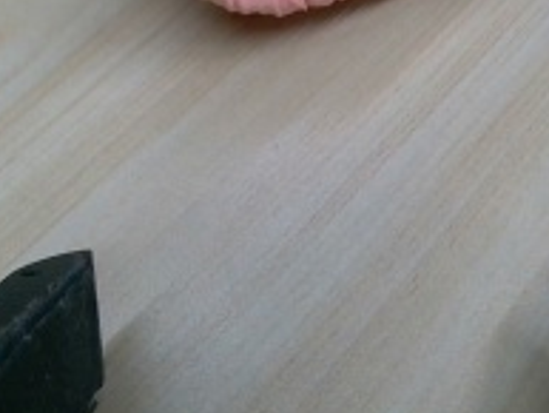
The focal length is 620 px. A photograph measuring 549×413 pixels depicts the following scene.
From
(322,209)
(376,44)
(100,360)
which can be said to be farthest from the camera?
(376,44)

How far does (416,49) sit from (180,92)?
0.175 ft

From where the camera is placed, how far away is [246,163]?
125 millimetres

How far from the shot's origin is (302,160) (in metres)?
0.126

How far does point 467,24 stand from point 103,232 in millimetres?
94

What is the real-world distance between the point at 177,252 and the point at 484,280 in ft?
0.187

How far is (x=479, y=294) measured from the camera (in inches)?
4.33

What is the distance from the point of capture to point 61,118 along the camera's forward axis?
0.132 meters

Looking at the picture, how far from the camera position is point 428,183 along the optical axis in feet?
0.401

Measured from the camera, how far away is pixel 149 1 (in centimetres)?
15.0

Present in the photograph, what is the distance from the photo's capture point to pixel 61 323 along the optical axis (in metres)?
0.077

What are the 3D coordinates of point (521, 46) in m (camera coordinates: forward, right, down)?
(0.140, 0.056, -0.036)

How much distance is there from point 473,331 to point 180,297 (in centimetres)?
5.2

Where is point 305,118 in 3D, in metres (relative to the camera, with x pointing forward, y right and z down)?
(0.131, 0.007, -0.018)

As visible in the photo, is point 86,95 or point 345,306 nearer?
point 345,306

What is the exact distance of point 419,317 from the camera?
108mm

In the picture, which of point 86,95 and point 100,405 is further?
point 86,95

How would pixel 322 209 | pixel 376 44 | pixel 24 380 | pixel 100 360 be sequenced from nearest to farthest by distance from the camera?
pixel 24 380, pixel 100 360, pixel 322 209, pixel 376 44

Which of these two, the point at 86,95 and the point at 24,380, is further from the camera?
the point at 86,95

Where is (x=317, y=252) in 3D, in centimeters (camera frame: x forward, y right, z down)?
(11.5, 0.8, 0.9)

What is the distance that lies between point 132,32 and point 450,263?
0.288ft

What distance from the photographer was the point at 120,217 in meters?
0.120
